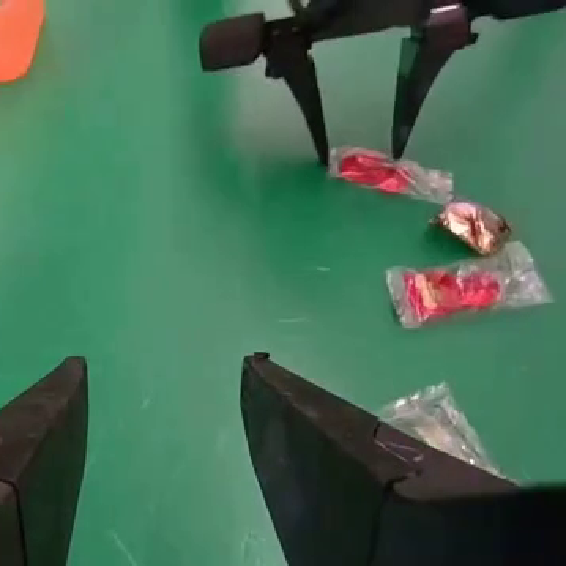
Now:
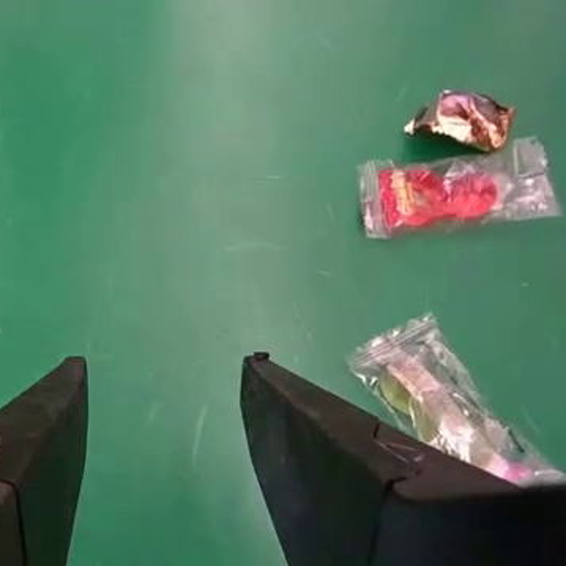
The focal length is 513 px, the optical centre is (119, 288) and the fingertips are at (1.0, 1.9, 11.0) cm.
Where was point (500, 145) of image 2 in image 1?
[496, 249]
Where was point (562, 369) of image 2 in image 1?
[555, 435]
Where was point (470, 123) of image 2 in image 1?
[473, 225]
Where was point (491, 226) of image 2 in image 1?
[498, 314]
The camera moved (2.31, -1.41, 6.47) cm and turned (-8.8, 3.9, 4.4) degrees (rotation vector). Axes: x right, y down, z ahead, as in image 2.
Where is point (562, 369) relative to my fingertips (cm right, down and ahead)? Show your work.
Same point in image 1: (555, 435)
Lens distortion: small
With the camera's turn undone = (555, 435) rotated by (8.8, -3.9, -4.4) degrees = (494, 318)
Shift in x = 494 − 562 = -68 px
Pixels from centre = 494 − 119 = 375 px
Depth = (focal length × move right − pixels from centre × move ahead) / shift = (513 × 2.31 − 375 × 6.47) / (-68) = (1185.03 − 2426.25) / (-68) = -1241.22 / (-68) = 18.3 cm
Right of the camera ≈ 16.0 cm
Down from the camera ≈ 2.9 cm
Offset = (right, down, depth) − fingertips = (16.0, 2.9, 18.3) − (1.0, 1.9, 11.0) = (15.0, 1.0, 7.3) cm
Between the fingers? no
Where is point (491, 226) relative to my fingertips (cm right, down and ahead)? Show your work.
Same point in image 1: (498, 314)
Lens distortion: small
With the camera's turn undone = (498, 314) rotated by (8.8, -3.9, -4.4) degrees = (447, 209)
Shift in x = 447 − 491 = -44 px
Pixels from centre = 447 − 119 = 328 px
Depth = (focal length × move right − pixels from centre × move ahead) / shift = (513 × 2.31 − 328 × 6.47) / (-44) = (1185.03 − 2122.16) / (-44) = -937.13 / (-44) = 21.3 cm
Right of the camera ≈ 15.6 cm
Down from the camera ≈ -2.6 cm
Offset = (right, down, depth) − fingertips = (15.6, -2.6, 21.3) − (1.0, 1.9, 11.0) = (14.6, -4.5, 10.3) cm
Between the fingers? no
